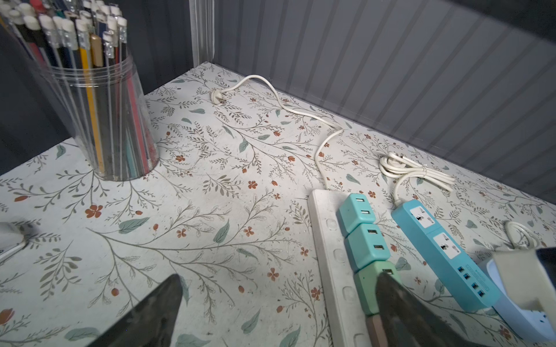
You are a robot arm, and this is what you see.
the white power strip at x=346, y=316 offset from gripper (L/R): 7.5 centimeters to the right
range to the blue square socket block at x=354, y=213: 25.0 centimeters
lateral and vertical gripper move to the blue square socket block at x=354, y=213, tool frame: 10.0 centimeters to the right, then 6.8 centimeters down
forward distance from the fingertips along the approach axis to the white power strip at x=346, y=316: 6.2 centimeters
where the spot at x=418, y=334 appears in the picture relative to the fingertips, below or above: below
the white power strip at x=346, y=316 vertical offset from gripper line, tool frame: 13.7 centimeters down
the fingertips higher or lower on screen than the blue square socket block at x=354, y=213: lower
